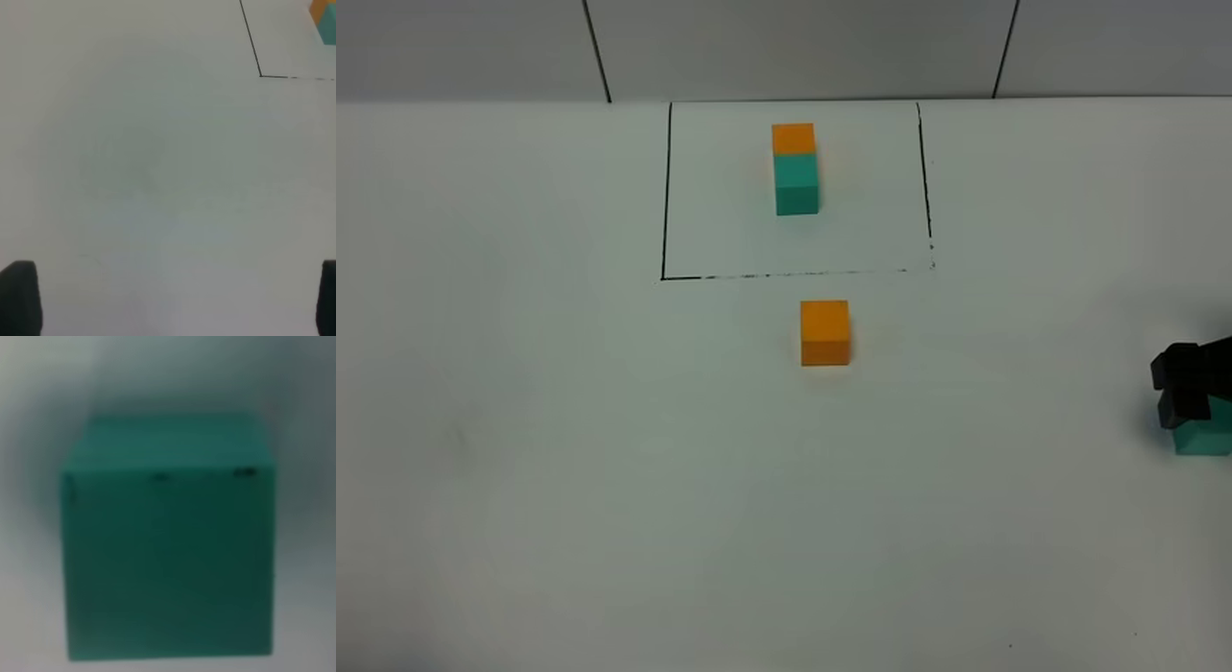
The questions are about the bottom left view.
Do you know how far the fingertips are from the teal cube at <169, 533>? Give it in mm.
approximately 13 millimetres
